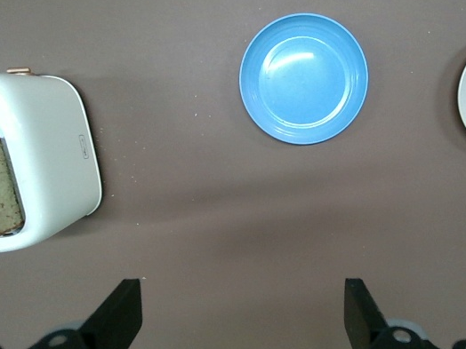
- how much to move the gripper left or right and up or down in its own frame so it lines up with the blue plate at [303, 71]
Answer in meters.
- 0.069 m to the right, 0.161 m up
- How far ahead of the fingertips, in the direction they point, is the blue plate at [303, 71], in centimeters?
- 39.7 cm
